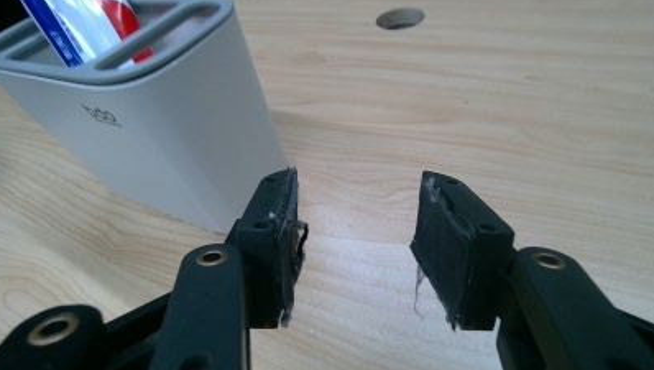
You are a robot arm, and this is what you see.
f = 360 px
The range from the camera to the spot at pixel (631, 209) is 18.0 centimetres.
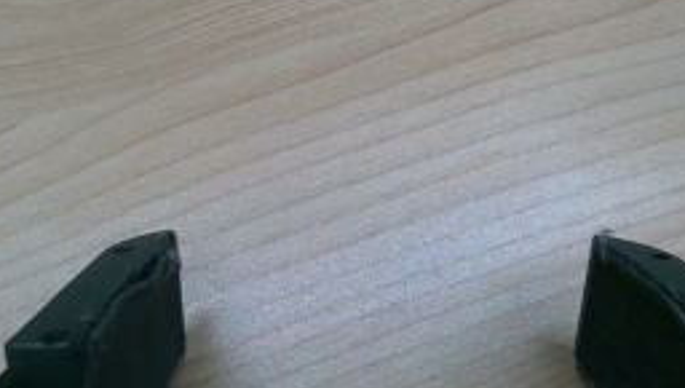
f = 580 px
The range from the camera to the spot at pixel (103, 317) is 6.6 centimetres.
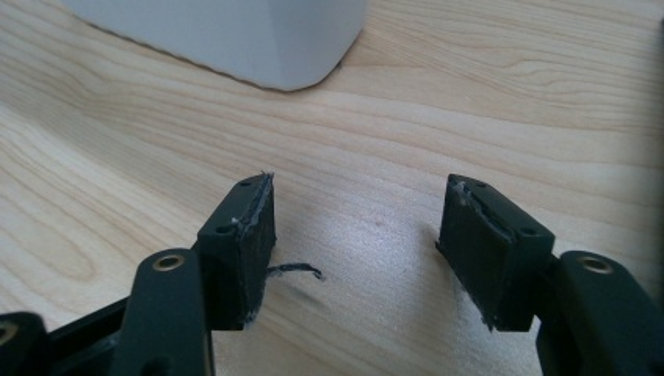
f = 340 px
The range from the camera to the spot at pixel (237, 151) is 12.8 centimetres.
